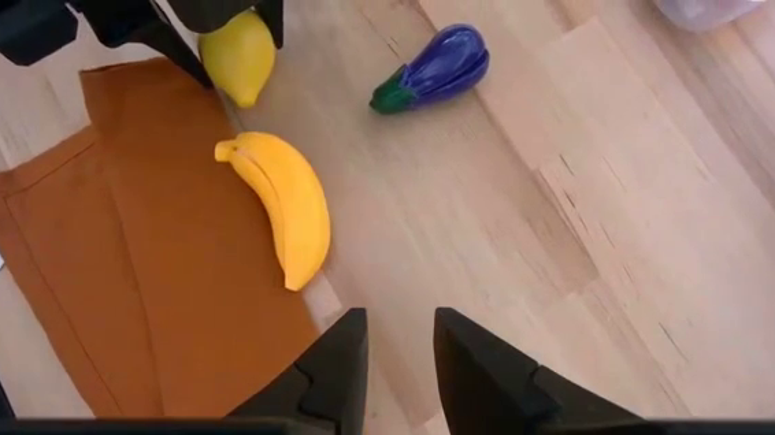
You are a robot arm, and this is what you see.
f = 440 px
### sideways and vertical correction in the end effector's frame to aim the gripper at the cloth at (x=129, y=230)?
15.3 centimeters left and 2.7 centimeters down

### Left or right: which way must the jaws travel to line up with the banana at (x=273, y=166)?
left

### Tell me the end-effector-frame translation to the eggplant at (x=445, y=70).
3.5 centimeters right, 6.3 centimeters up and 17.8 centimeters forward

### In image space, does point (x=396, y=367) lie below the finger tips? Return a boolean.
true

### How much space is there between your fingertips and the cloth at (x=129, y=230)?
around 22.0 centimeters

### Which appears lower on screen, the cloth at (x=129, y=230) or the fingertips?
the fingertips

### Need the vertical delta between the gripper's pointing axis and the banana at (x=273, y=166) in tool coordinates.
1.3 centimeters up

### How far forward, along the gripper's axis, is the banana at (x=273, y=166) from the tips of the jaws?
around 15.1 centimeters

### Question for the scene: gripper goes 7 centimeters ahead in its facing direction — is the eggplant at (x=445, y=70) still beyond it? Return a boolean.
true

